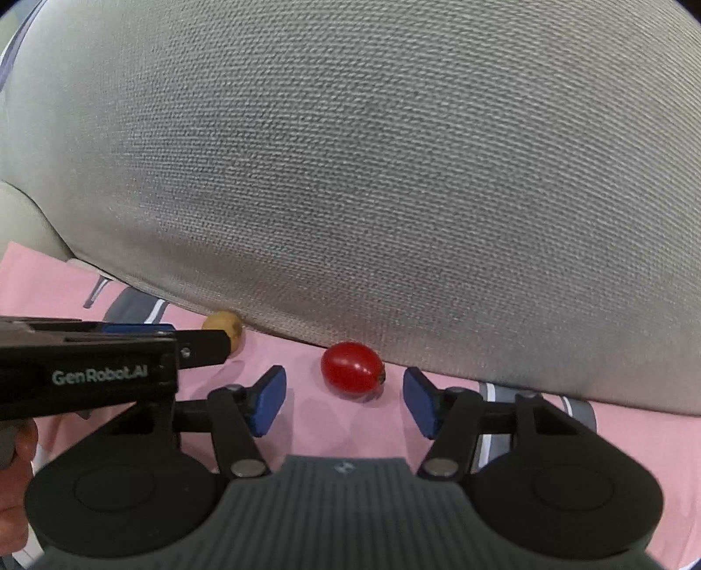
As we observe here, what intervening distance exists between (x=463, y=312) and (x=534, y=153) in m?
0.08

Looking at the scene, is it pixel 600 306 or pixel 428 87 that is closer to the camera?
pixel 428 87

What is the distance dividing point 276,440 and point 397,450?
0.06 meters

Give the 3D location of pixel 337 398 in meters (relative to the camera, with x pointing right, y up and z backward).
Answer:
(-0.009, -0.053, -0.172)

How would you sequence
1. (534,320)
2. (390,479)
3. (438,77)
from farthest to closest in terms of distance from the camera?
(534,320) > (438,77) > (390,479)

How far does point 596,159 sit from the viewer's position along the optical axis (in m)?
0.08

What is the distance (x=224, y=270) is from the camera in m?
0.17

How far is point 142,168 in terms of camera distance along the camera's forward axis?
14.1 cm

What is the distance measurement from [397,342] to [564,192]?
0.11 m

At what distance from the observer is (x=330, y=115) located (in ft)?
0.34

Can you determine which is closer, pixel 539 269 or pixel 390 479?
pixel 390 479

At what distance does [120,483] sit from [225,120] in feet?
0.43

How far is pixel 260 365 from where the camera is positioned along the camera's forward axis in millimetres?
185

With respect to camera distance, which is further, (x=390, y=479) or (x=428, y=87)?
(x=428, y=87)

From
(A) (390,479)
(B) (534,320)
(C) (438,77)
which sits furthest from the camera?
(B) (534,320)

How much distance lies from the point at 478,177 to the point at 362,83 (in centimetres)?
5.2

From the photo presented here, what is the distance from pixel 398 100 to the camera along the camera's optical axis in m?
0.10

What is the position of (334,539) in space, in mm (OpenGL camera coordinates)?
(-3, -35, -38)

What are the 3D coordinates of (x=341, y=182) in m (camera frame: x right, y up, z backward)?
(-0.004, 0.045, -0.120)

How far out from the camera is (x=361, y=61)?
89mm

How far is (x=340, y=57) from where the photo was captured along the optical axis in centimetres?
9.0

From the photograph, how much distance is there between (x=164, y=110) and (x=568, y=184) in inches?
6.83

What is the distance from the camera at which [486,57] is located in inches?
3.03
